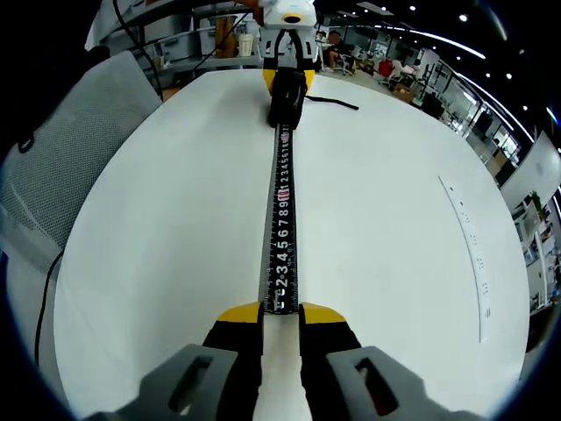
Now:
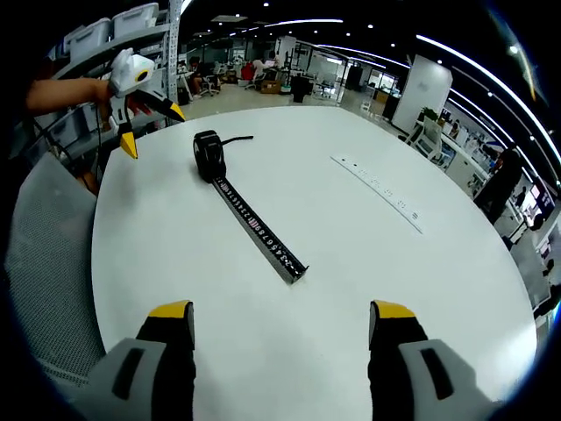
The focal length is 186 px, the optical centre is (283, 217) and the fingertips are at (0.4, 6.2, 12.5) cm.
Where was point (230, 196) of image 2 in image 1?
[283, 148]
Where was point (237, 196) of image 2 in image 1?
[290, 151]
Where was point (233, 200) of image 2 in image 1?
[283, 154]
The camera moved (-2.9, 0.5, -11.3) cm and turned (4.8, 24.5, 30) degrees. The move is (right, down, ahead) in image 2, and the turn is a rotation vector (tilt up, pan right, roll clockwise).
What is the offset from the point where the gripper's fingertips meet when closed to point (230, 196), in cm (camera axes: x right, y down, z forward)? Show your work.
Same point in image 1: (283, 148)
Lens distortion: small
Corrected for the turn = (283, 148) rotated by (-4.8, -24.5, -30) degrees = (167, 189)
Parallax in x = 167 - 230 = -63 px
Pixels from centre = 167 - 283 = -116 px
Depth = (focal length · move right - pixels from centre · move ahead) / parallax = (186 · (-2.9) - (-116) · (-11.3)) / (-63) = (-539.4 - 1310.8) / (-63) = -1850.2 / (-63) = 29.4 cm
Right of the camera ≈ -8.8 cm
Down from the camera ≈ -3.5 cm
From the fingertips = (right, down, depth) - fingertips = (-8.8, -3.5, 29.4) - (0.4, 6.2, 12.5) = (-9.2, -9.7, 16.9) cm
Between the fingers? no
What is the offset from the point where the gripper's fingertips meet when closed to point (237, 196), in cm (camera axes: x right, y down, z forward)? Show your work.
Same point in image 1: (290, 151)
Lens distortion: small
Corrected for the turn = (290, 151) rotated by (-4.8, -24.5, -30) degrees = (177, 189)
Parallax in x = 177 - 237 = -60 px
Pixels from centre = 177 - 283 = -106 px
Depth = (focal length · move right - pixels from centre · move ahead) / parallax = (186 · (-2.9) - (-106) · (-11.3)) / (-60) = (-539.4 - 1197.8) / (-60) = -1737.2 / (-60) = 29.0 cm
Right of the camera ≈ -7.4 cm
Down from the camera ≈ -3.4 cm
From the fingertips = (right, down, depth) - fingertips = (-7.4, -3.4, 29.0) - (0.4, 6.2, 12.5) = (-7.8, -9.6, 16.5) cm
Between the fingers? no
